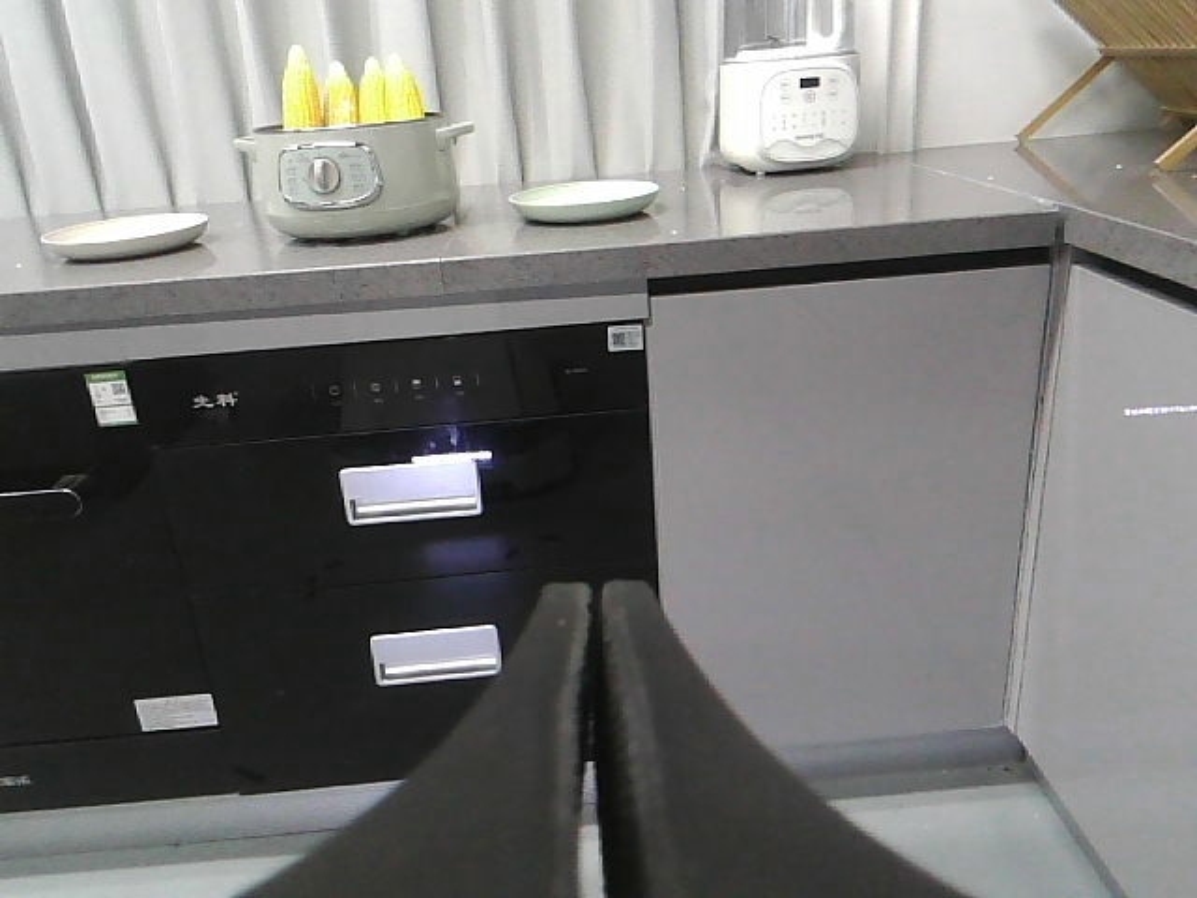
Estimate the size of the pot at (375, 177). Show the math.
Physical size: about 24.3 cm
Edge pixels: (254, 186), (456, 171)
Apparent size = sqrt((456 - 254)^2 + (186 - 171)^2) = 203 px
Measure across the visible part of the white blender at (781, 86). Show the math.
Physical size: about 20.5 cm
Edge pixels: (721, 86), (857, 86)
Apparent size = 857 - 721 = 136 px
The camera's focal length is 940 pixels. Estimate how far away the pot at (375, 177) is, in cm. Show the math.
Distance from the camera = focal length * physical size / apparent size = 940 * 24.3 / 203 = 112.5 cm
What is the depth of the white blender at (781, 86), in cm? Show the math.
Distance from the camera = focal length * physical size / apparent size = 940 * 20.5 / 136 = 141.7 cm
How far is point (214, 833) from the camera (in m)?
1.338
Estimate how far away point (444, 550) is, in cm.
117.1
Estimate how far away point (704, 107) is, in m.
1.581
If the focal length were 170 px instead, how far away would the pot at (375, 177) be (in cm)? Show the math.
Distance from the camera = focal length * physical size / apparent size = 170 * 24.3 / 203 = 20.3 cm
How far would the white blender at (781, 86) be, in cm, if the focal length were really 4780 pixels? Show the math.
Distance from the camera = focal length * physical size / apparent size = 4780 * 20.5 / 136 = 720.5 cm
